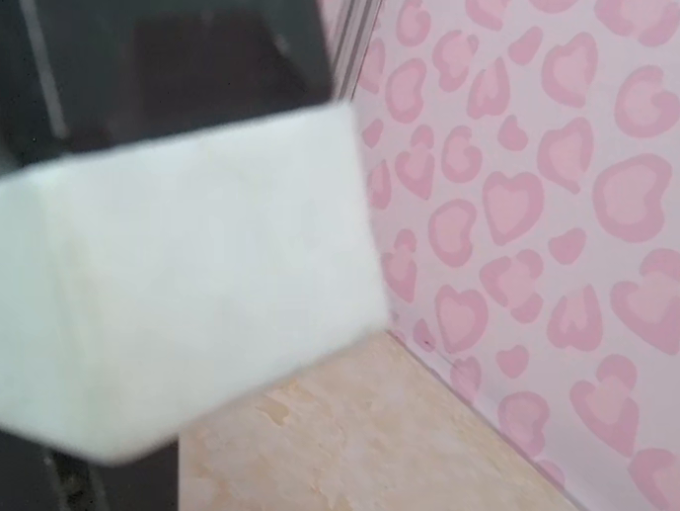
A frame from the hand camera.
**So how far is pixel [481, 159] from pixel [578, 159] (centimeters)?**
10.9cm or so.

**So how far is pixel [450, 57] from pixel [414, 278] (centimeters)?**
24.2cm or so.

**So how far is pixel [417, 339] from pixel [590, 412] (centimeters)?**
21.5cm or so.

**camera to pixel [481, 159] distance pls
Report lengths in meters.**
0.754m or so.

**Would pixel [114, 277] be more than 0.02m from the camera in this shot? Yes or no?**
yes

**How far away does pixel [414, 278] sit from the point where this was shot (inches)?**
Its depth is about 32.5in.

